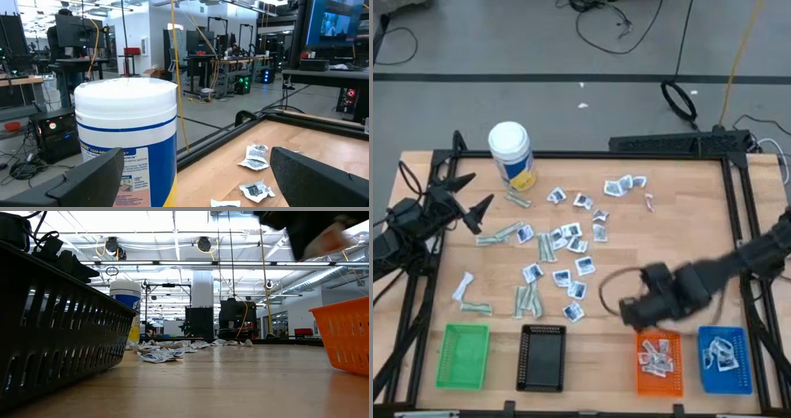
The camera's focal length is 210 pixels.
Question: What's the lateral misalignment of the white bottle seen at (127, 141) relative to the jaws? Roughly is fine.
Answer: Left by 0.05 meters

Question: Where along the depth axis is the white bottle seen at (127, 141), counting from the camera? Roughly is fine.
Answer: 0.18 meters

